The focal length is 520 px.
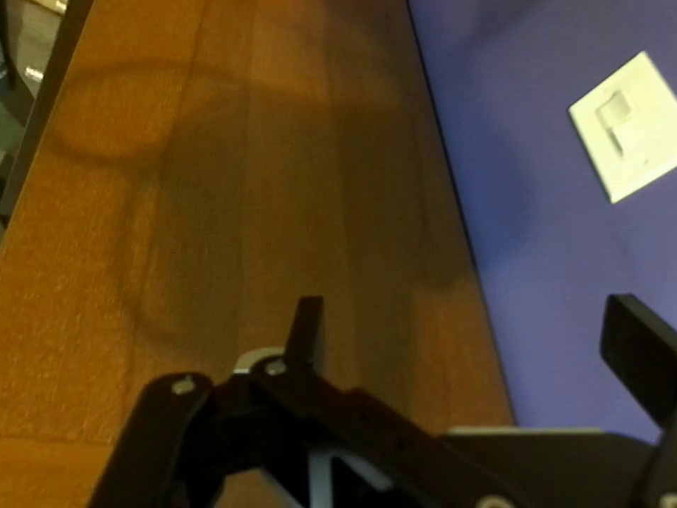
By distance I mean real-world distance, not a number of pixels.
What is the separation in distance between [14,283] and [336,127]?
0.316m

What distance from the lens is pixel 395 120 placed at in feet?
1.920

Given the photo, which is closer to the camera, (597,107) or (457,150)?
(597,107)

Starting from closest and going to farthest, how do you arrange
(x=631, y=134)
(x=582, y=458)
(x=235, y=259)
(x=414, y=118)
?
(x=582, y=458) < (x=235, y=259) < (x=631, y=134) < (x=414, y=118)

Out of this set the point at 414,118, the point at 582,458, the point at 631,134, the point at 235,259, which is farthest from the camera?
the point at 414,118

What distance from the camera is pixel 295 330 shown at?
13.4 cm

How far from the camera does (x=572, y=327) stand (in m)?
0.430

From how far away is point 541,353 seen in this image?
1.466 feet

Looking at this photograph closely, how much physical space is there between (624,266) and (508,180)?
6.60 inches

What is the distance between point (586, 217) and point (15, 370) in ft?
1.411

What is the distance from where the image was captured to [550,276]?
463mm

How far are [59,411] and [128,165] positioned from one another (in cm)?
15.7

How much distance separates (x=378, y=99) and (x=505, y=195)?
179 millimetres

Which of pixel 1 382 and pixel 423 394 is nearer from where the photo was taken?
pixel 1 382

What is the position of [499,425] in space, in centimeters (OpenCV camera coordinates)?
(13.2, 14.0, 41.7)

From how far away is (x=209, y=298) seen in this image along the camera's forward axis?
314mm

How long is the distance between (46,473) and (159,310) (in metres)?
0.095

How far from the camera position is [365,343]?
0.372m

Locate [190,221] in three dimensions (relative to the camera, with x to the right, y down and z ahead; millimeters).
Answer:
(-94, -21, 335)

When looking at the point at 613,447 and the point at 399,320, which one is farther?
the point at 399,320

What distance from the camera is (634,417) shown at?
37.1 centimetres

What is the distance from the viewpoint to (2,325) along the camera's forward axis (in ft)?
0.797

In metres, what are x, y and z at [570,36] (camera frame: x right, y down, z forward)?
(0.246, -0.230, 0.536)
